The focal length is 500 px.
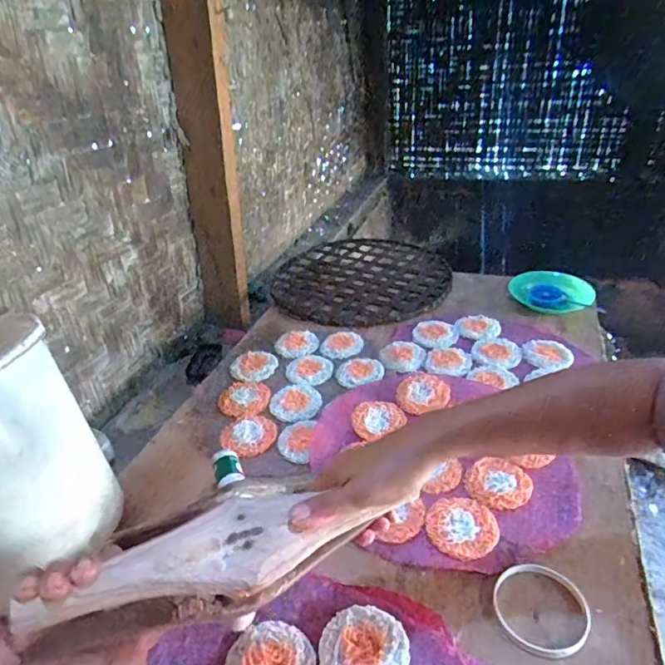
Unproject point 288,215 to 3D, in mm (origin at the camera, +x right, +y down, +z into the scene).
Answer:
(-137, -360, 1532)

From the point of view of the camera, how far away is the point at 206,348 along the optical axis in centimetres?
105.5

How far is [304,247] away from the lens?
1642mm

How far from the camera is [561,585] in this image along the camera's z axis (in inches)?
20.50

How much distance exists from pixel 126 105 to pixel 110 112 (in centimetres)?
4.1

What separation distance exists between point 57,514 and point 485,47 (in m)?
2.068

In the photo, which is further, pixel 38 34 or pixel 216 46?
pixel 216 46

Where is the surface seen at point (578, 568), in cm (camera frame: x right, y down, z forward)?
(26.6, 25.4, 53.7)

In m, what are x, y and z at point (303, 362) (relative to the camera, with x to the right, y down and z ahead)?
(-0.051, 0.052, 0.881)

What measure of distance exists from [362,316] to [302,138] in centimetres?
72.2

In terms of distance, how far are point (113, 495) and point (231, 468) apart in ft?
0.470

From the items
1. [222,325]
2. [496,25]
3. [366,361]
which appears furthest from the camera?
[496,25]

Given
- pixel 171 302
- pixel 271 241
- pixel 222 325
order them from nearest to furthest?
pixel 171 302
pixel 222 325
pixel 271 241

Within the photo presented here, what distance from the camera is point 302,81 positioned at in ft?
4.574

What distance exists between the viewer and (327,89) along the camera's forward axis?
160.2 centimetres

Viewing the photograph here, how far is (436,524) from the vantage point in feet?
1.934

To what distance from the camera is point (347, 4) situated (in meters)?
1.646

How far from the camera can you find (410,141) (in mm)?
2210

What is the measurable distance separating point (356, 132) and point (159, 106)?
1.168m

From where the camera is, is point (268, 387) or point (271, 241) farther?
point (271, 241)

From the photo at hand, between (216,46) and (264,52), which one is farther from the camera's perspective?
(264,52)

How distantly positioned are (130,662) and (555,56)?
2332mm

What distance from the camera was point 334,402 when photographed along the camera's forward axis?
0.777m
